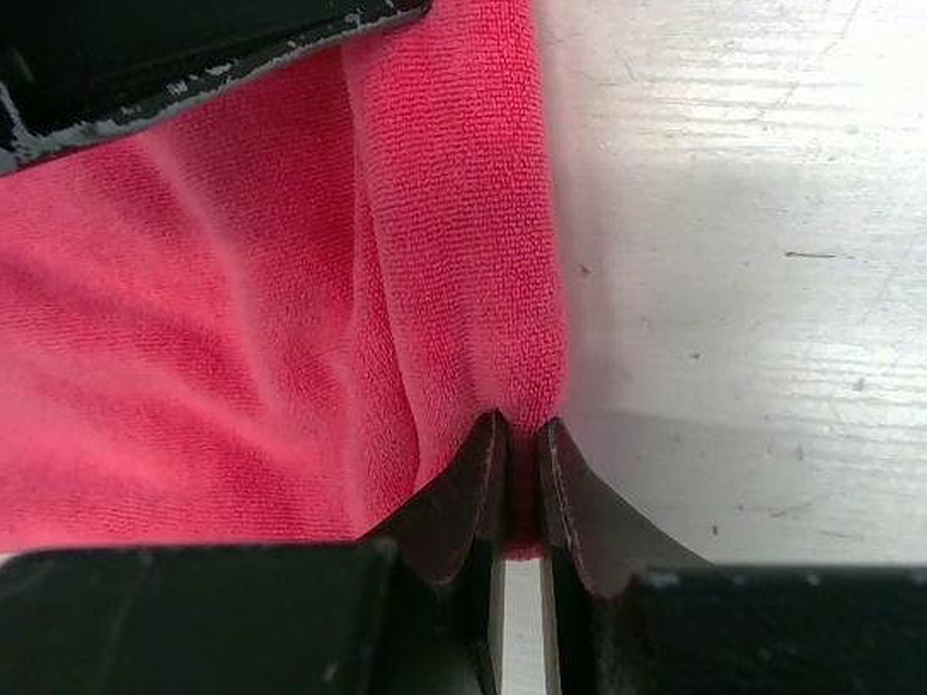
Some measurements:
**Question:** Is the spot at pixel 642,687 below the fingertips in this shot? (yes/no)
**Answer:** yes

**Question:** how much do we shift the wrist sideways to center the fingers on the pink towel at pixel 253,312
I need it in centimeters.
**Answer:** left 6.3 centimeters

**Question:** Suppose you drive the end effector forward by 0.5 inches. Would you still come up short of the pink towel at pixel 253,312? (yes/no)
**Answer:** yes

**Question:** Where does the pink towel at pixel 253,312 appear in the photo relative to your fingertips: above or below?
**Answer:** above

